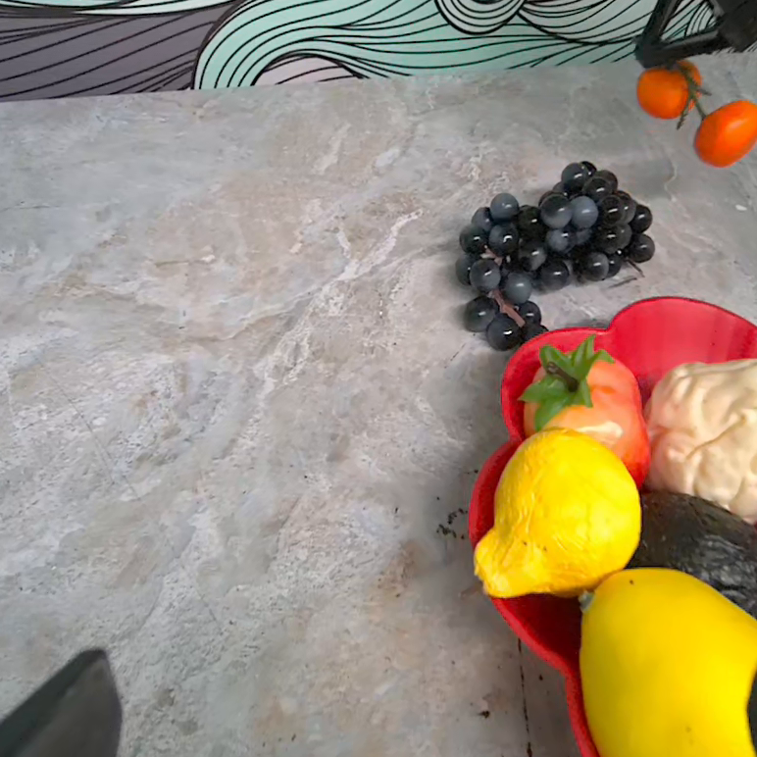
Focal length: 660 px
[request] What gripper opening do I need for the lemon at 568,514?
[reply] 5 centimeters.
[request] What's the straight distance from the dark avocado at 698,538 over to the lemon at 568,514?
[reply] 6 centimeters.
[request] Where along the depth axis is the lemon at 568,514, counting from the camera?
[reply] 22 centimeters.
